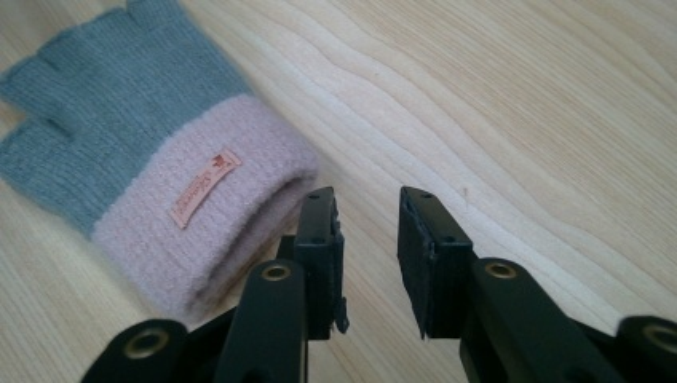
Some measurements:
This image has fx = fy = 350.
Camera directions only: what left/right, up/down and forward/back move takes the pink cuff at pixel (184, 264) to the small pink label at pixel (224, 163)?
Right: 11 mm, then up: 35 mm, then forward: 9 mm
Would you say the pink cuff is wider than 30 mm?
Yes
